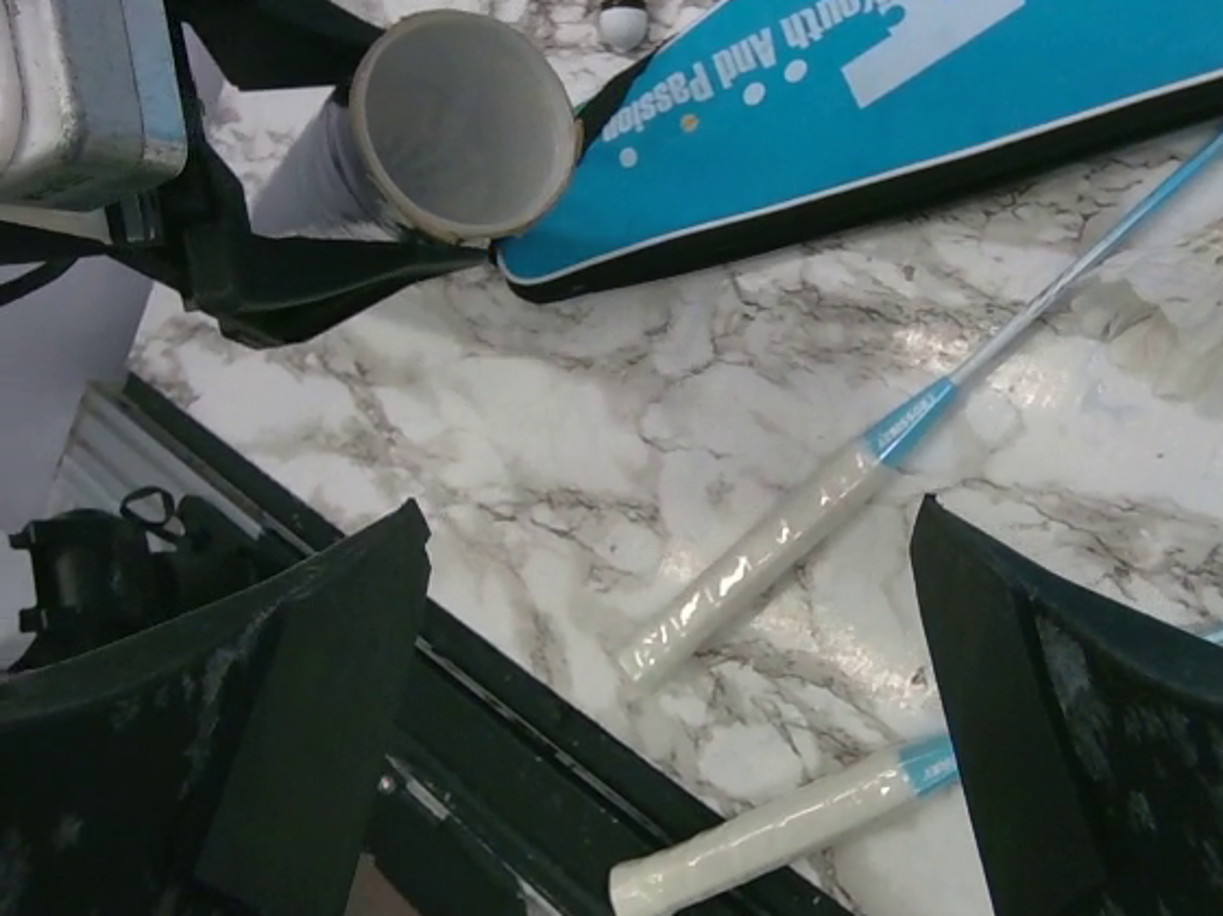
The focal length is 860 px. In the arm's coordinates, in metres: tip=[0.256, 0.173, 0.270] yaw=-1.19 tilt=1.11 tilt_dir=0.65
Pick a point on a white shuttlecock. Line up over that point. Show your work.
White shuttlecock: at (1169, 304)
Going straight down, the gripper lands at: (973, 541)
Offset right in the image ≈ 0.084 m
Offset up in the image ≈ 0.078 m
Image right, in the arm's axes = (cos(yaw), sin(yaw)) = (cos(-1.19), sin(-1.19)) = (0.372, -0.928)
Image up, in the arm's axes = (-sin(yaw), cos(yaw)) = (0.928, 0.372)
Move = offset right × image right + offset up × image up = 0.084 × (0.372, -0.928) + 0.078 × (0.928, 0.372) = (0.104, -0.049) m
New position = tip + move = (0.256, 0.173) + (0.104, -0.049) = (0.360, 0.124) m
Length of the move = √(0.104² + (-0.049)²) = 0.115 m
Already lined up (within 0.02 m)? 0.115 ≥ 0.02, so no
